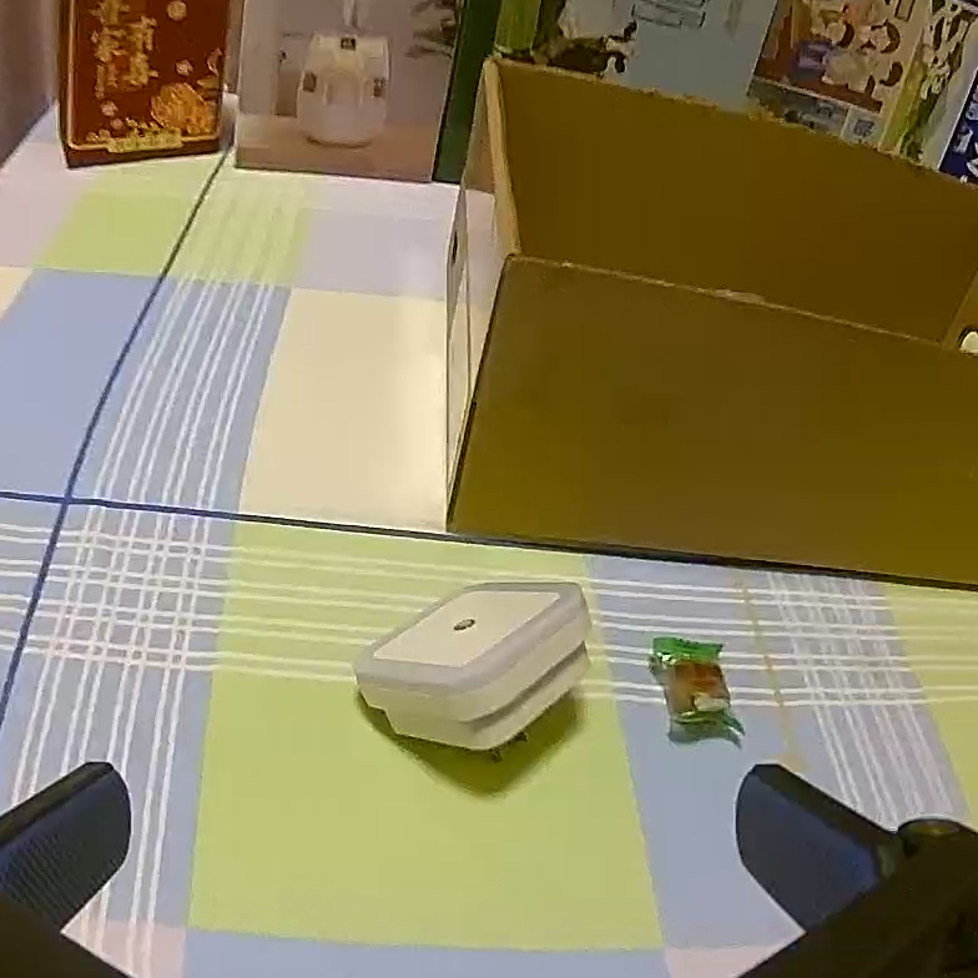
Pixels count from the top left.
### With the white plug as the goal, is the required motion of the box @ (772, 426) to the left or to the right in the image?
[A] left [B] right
[A]

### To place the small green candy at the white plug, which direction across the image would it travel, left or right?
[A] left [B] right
[A]

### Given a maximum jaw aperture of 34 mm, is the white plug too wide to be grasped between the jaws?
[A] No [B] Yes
[B]

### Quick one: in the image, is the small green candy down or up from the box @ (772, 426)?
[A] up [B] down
[B]

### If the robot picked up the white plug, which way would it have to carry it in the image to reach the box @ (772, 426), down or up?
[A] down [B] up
[B]

